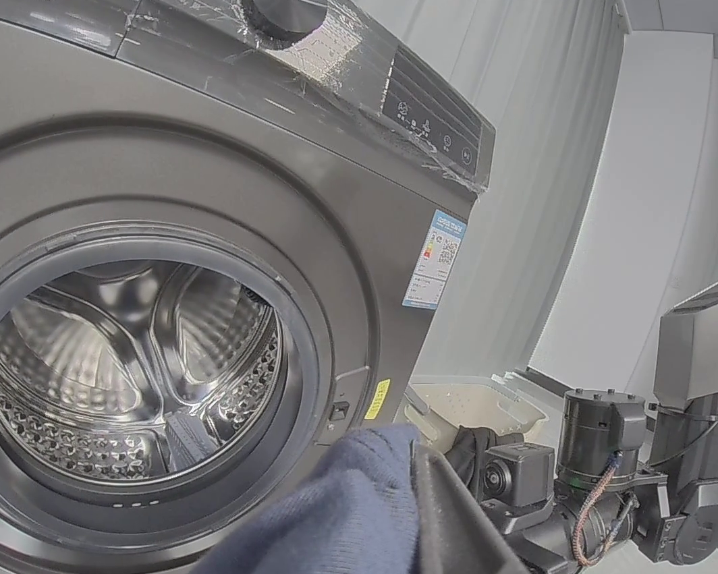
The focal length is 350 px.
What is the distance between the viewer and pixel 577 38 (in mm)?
1409

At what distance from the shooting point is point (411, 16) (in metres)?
0.820

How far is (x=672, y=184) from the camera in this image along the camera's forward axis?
171.4 centimetres

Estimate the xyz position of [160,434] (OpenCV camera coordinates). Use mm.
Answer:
(-338, 251, 537)

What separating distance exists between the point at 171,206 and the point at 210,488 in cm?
32.1

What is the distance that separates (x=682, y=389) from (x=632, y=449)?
56mm

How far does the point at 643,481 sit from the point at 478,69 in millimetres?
1269

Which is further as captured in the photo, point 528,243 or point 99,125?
point 528,243

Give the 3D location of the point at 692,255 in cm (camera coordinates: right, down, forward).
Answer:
(211.8, -17.3, 164.8)

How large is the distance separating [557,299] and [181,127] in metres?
2.545

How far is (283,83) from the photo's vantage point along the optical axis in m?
0.215

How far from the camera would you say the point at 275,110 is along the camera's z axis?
221 millimetres

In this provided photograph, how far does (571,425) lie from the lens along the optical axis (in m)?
0.204

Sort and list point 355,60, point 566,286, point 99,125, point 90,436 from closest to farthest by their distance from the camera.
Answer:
point 99,125 < point 355,60 < point 90,436 < point 566,286

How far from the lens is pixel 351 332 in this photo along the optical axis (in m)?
0.352

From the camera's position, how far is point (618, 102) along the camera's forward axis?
1.965m

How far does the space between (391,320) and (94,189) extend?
0.290 meters

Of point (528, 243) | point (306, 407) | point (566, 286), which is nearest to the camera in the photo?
point (306, 407)

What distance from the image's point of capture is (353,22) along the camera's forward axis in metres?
0.229

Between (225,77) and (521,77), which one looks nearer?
(225,77)

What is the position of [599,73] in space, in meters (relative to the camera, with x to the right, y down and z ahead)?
(1.543, -1.387, 1.709)

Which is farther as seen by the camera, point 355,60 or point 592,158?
point 592,158

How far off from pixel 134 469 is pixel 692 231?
281.6 centimetres
